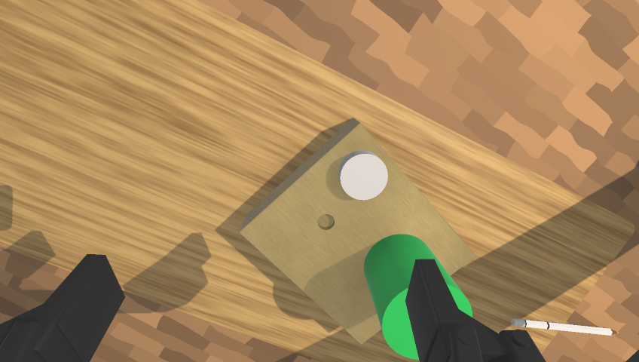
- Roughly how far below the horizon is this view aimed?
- 74°
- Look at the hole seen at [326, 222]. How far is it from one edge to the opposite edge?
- 1.3 cm
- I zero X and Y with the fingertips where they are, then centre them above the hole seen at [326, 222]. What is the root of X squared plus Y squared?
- 4.3 cm
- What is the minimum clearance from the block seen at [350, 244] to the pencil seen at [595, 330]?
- 10.4 cm
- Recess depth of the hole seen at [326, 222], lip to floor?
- 0.5 cm
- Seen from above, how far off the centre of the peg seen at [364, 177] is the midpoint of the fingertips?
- 5.6 cm
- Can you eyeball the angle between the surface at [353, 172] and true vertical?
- 90°
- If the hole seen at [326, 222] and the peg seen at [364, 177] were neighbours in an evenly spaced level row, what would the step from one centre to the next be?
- 4.5 cm
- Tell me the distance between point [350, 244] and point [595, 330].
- 26.6 cm
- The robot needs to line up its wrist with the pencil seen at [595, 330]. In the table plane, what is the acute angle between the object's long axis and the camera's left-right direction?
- 8°
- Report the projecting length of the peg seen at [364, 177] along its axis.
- 1.3 cm
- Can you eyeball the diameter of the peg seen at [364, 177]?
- 3.3 cm
